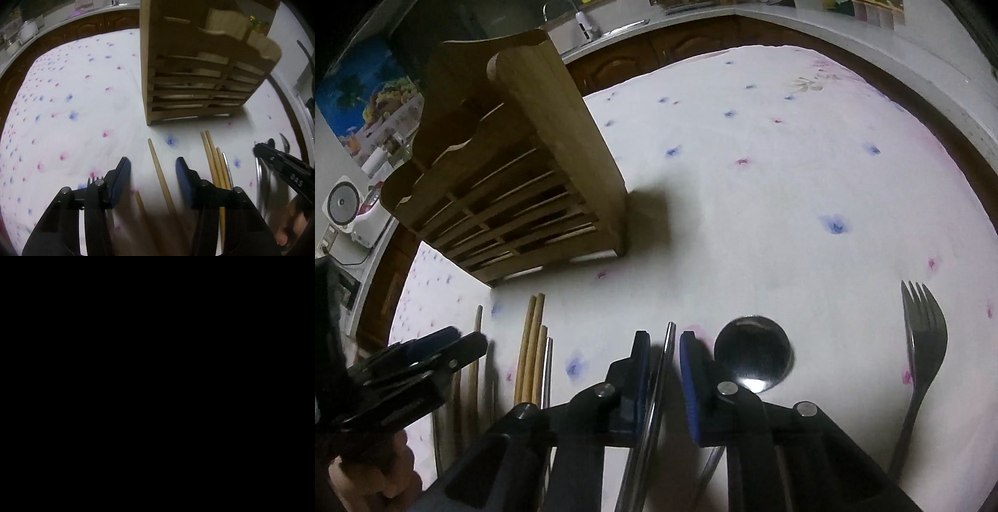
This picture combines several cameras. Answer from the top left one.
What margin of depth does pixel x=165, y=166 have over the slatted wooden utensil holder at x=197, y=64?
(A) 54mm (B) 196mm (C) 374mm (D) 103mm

A

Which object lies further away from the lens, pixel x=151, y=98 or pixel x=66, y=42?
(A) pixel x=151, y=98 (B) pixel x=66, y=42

B

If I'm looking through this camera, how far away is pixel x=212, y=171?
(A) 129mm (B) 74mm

A

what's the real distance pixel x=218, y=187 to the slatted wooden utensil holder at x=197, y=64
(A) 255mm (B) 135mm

B

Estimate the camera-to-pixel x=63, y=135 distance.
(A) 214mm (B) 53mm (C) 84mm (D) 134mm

D

